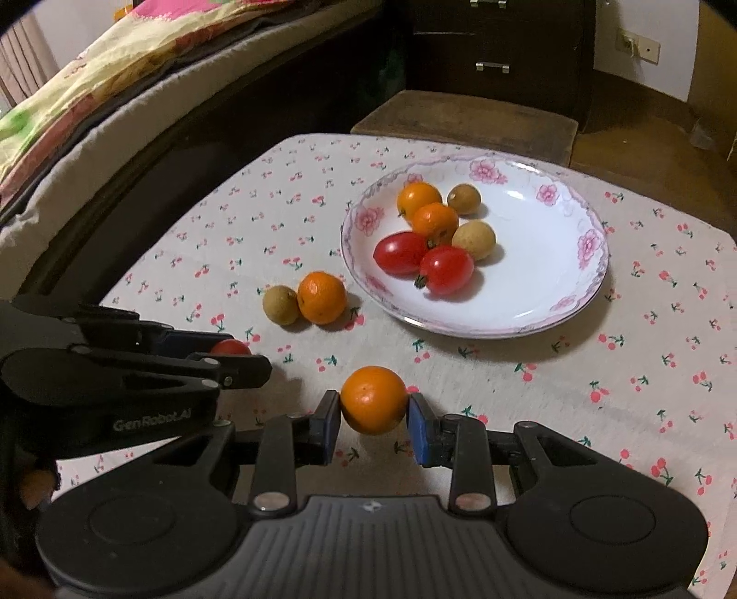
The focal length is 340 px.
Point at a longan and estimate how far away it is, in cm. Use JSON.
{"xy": [281, 305], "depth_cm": 22.1}
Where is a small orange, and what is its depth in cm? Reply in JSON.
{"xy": [374, 400], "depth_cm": 13.2}
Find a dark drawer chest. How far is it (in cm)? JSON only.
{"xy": [498, 41], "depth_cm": 63.3}
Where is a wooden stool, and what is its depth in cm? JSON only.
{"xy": [465, 117], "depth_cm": 37.8}
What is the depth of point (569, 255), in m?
0.211
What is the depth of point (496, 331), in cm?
16.9
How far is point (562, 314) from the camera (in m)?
0.164
